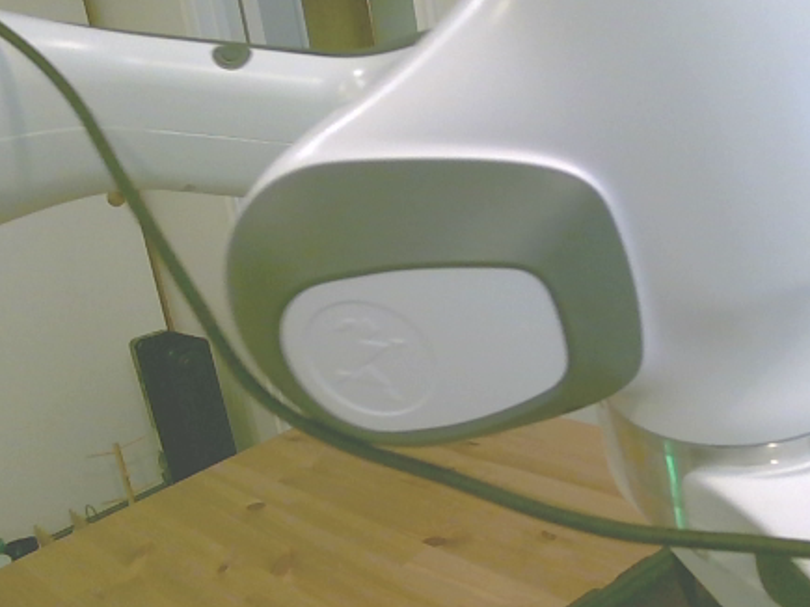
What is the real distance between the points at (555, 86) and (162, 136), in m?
0.20
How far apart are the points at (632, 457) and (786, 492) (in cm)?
5.0
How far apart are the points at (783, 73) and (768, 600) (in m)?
0.17
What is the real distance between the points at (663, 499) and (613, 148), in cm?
11.3
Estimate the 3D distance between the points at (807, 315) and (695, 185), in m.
0.05
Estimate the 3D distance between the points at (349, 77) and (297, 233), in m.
0.14
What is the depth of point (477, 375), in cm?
17.6
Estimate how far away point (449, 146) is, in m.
0.17
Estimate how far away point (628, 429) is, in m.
0.22
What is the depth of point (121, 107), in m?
0.28
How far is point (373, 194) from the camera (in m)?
0.17
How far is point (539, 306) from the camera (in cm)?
16.6
